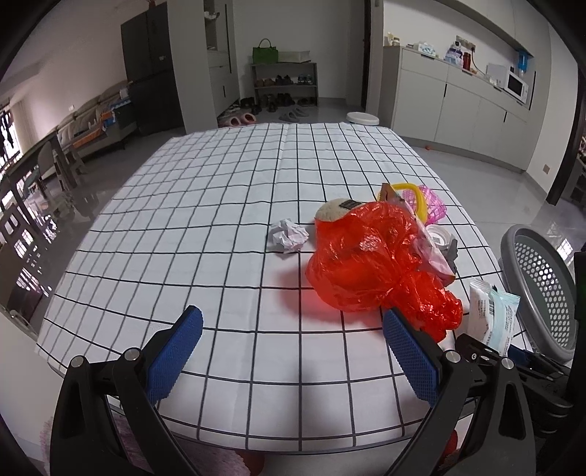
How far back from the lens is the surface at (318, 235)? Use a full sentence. The surface at (318, 235) is at a depth of 0.6 feet.
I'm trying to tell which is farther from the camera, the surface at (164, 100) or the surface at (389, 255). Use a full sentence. Of the surface at (164, 100) and the surface at (389, 255), the camera is farther from the surface at (164, 100).
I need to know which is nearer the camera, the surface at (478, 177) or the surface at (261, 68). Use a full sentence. Of the surface at (478, 177) and the surface at (261, 68), the shallower in depth is the surface at (478, 177).
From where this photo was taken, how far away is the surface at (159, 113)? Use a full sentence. Seen from the camera, the surface at (159, 113) lies at a depth of 6.7 feet.
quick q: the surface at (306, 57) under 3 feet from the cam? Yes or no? No.
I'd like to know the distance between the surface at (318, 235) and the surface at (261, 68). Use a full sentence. Between the surface at (318, 235) and the surface at (261, 68), the distance is 9.7 feet.
